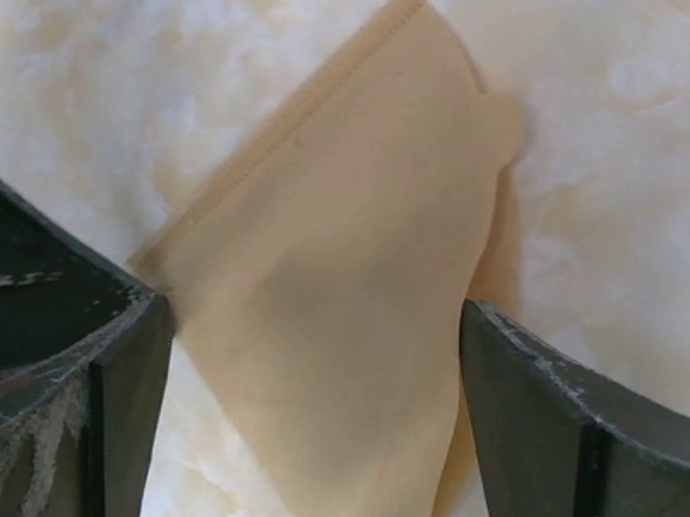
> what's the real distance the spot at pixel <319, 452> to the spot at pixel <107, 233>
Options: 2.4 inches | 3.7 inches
3.7 inches
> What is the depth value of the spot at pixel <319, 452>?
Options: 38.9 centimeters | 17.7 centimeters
17.7 centimeters
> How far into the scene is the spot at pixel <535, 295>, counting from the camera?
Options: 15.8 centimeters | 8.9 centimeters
15.8 centimeters
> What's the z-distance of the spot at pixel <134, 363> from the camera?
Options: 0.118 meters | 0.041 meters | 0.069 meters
0.118 meters
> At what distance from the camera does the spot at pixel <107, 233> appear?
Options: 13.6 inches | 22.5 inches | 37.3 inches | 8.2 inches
8.2 inches
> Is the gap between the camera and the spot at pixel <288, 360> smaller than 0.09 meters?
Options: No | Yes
No
